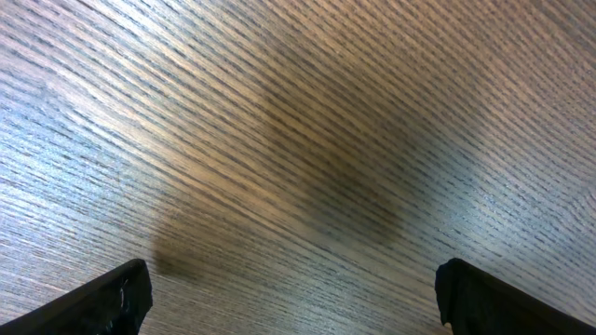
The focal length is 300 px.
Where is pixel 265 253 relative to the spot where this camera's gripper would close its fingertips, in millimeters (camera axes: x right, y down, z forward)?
(-11, -4, 10)

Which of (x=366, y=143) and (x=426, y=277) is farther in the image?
(x=426, y=277)

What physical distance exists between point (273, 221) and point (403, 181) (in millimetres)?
45

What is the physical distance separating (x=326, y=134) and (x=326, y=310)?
0.069 metres

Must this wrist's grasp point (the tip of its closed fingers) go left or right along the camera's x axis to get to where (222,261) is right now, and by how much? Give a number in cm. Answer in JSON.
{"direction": "left", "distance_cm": 2.6}

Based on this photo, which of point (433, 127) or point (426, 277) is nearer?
point (433, 127)

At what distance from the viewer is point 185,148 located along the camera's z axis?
9.0 cm

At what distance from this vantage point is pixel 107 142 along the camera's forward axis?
8.7cm

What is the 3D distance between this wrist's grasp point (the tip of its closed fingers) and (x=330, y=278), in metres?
0.021

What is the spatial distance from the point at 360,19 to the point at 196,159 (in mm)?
62

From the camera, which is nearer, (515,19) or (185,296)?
(515,19)

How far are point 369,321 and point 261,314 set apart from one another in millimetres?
43

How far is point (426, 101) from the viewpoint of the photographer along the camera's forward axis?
9.2 cm

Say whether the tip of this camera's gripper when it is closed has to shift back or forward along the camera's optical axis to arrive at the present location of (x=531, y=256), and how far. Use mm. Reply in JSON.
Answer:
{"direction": "forward", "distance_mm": 22}

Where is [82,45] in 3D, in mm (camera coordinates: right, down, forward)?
(-57, -32, 78)

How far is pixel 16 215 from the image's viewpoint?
3.62 inches

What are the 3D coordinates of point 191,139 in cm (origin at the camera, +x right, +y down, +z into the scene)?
(-3.2, -0.9, 8.9)

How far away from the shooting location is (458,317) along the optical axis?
0.087 m

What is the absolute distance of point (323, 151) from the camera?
0.094m

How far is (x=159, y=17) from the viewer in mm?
78

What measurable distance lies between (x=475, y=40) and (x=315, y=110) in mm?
51

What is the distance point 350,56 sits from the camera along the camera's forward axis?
0.085m

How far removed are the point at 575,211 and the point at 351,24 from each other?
10.9 cm

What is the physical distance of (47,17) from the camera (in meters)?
0.075

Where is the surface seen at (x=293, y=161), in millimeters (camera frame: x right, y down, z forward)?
(-2, -2, 94)
